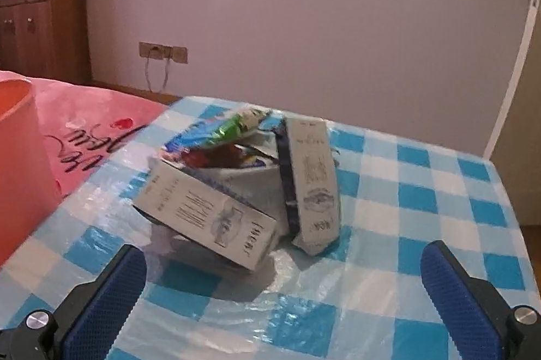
For my lab report, what is the width of the flat carton near [212, 217] in cm?

5.5 centimeters

Say the depth of the flat carton near [212, 217]. Report lengths in cm.

30.5 centimeters

Compute the norm of the vector from the leaning carton near [310, 195] to the flat carton near [212, 217]. Report lengths in cm.

10.2 centimeters

